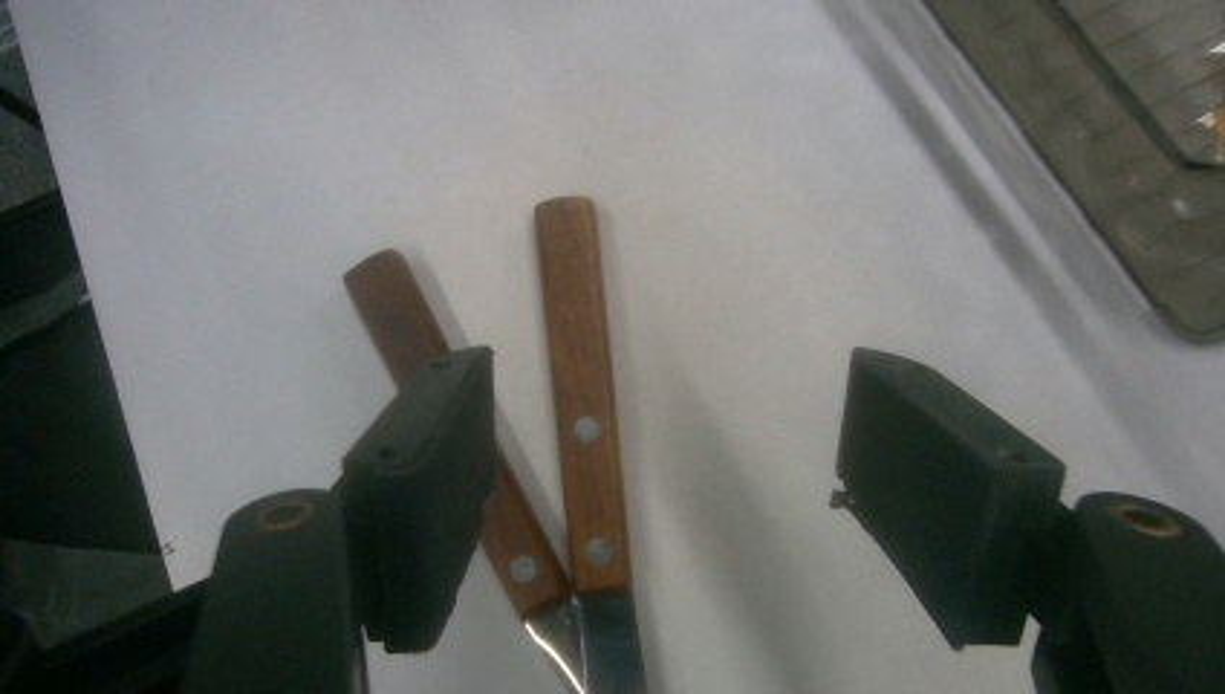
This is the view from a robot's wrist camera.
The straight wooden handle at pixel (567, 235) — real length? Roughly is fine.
About 10 centimeters

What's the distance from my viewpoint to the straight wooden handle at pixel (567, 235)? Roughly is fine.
About 16 centimeters

